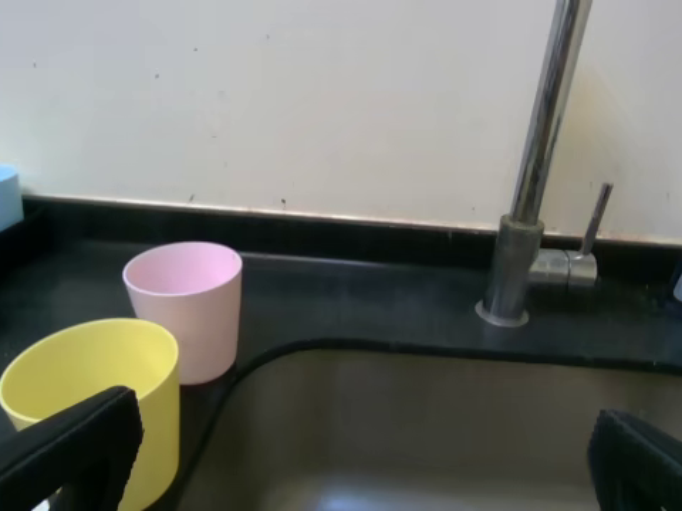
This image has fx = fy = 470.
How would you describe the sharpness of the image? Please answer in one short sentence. The image is slightly soft and lacks fine detail.
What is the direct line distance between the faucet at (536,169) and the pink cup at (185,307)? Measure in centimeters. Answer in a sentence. Measured point to point, the faucet at (536,169) and the pink cup at (185,307) are 29.0 cm apart.
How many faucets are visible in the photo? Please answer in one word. One
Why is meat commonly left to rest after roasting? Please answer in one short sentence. Resting helps the meat retain its juices when it is sliced.
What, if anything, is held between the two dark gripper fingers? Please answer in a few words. Nothing
